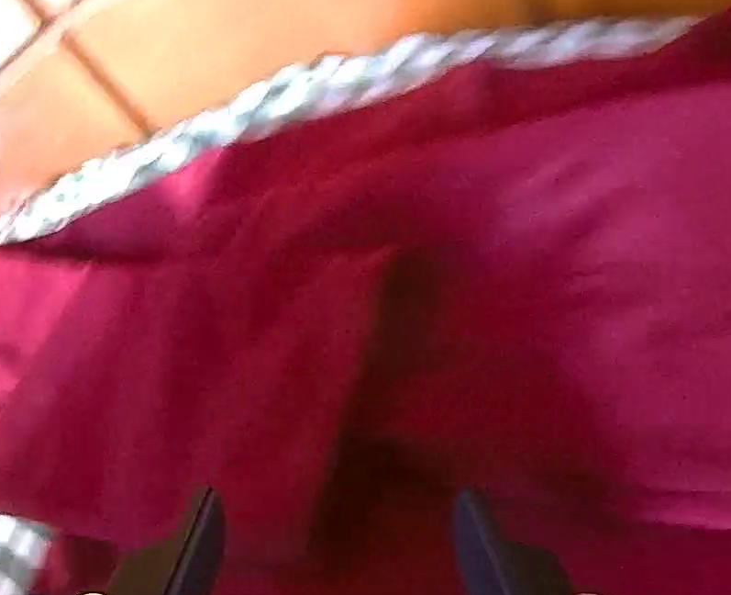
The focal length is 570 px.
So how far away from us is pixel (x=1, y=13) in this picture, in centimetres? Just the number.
37.3
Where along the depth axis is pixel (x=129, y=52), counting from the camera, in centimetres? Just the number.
40.1
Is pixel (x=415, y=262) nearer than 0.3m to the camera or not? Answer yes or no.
Yes.
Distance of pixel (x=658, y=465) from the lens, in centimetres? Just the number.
11.5
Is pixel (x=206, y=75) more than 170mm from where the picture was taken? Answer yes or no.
Yes.
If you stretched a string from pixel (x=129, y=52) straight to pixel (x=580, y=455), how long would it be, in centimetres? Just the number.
43.6
